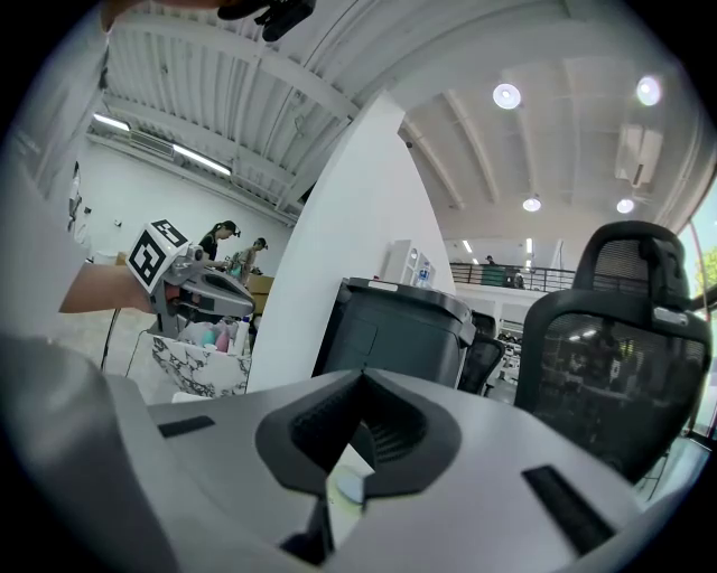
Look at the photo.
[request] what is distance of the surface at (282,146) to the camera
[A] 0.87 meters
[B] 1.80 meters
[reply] B
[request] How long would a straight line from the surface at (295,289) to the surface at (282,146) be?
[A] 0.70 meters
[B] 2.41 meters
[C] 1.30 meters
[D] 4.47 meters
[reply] B
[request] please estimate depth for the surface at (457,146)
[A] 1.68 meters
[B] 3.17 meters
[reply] B
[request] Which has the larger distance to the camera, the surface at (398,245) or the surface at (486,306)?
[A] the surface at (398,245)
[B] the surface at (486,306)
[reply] B
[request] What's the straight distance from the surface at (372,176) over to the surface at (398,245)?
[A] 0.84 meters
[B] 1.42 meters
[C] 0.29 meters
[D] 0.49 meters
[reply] B
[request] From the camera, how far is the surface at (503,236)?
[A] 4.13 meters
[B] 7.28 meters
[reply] A
